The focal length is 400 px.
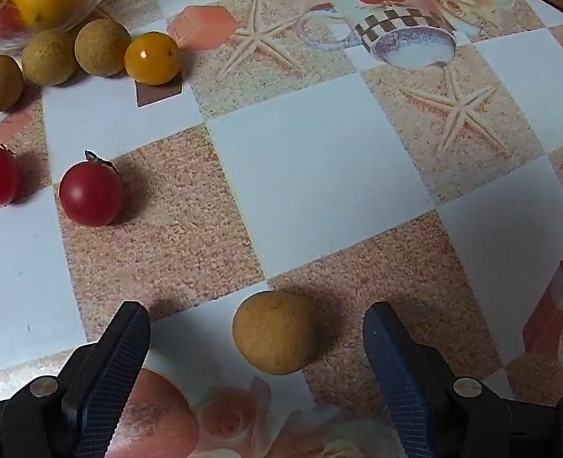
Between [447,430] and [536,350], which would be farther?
[536,350]

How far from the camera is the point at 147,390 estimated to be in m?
0.118

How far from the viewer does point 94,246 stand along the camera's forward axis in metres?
0.131

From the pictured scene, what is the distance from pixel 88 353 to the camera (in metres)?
0.088

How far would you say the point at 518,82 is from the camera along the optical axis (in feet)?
0.509

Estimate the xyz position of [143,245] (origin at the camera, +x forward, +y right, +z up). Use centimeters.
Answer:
(13.1, -4.8, -0.6)

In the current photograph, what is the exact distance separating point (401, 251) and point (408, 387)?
0.192 feet

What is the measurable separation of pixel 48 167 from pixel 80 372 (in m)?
0.096

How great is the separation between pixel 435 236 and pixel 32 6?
184mm

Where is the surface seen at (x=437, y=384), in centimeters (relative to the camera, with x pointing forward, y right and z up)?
(8.0, 3.5, -3.5)

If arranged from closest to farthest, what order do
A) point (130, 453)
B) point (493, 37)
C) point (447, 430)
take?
point (447, 430) → point (130, 453) → point (493, 37)

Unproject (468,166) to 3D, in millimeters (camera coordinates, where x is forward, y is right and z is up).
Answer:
(142, 73, 23)

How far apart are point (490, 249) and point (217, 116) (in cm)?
11.5

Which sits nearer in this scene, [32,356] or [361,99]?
[32,356]

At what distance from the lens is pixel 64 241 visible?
131 mm

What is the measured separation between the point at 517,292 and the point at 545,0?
18.3 cm

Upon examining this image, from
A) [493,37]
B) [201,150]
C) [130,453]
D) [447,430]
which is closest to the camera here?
[447,430]

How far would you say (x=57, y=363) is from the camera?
0.389 feet

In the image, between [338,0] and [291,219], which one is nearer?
[291,219]

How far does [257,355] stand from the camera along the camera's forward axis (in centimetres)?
10.8

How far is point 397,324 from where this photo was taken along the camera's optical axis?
0.105 m

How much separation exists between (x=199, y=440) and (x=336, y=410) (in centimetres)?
4.5

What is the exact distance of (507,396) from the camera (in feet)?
0.389
